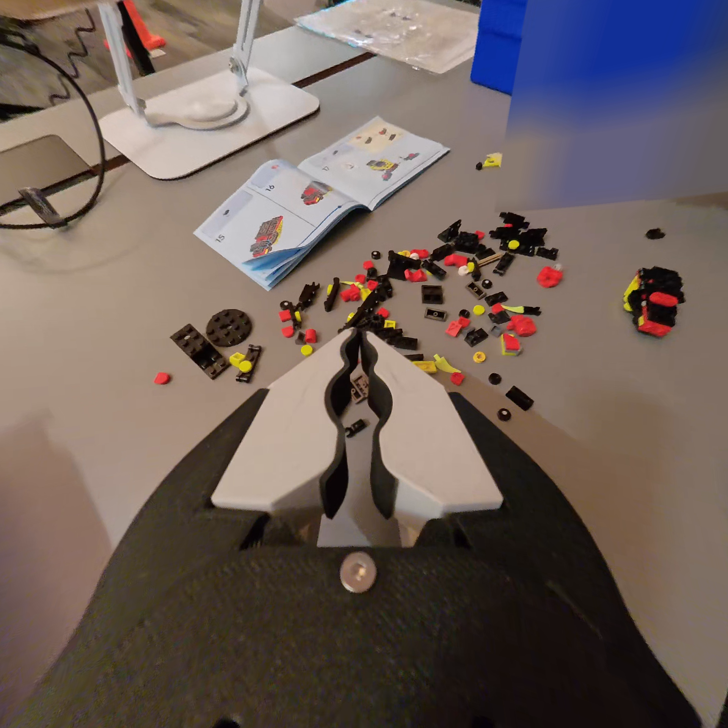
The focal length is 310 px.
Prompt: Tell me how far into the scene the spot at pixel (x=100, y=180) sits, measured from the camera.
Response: 0.297 m or so.

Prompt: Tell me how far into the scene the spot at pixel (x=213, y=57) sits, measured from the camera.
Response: 0.445 m or so.

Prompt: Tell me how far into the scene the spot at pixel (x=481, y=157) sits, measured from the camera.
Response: 0.331 m or so.

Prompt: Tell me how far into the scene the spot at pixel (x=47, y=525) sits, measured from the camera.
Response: 0.167 m or so.

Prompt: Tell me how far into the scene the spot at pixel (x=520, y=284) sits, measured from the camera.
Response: 0.249 m or so.

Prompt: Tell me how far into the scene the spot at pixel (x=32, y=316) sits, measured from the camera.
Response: 0.231 m or so.

